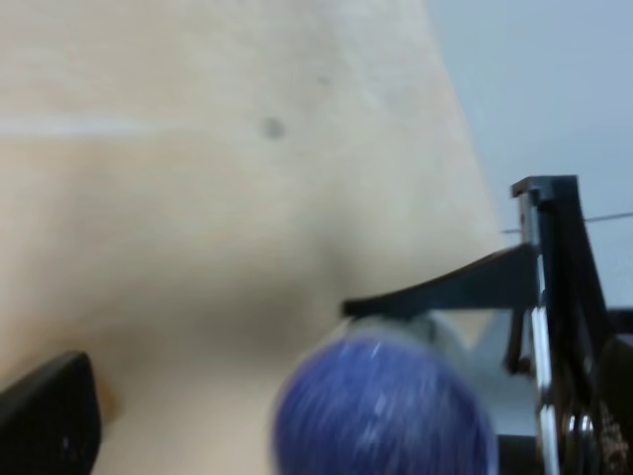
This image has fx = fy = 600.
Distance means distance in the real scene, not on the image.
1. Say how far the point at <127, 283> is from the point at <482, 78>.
0.343 metres
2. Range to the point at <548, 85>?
0.482 metres
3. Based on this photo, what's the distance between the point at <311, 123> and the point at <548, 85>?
0.197 metres
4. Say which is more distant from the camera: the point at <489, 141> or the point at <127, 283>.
the point at <489, 141>
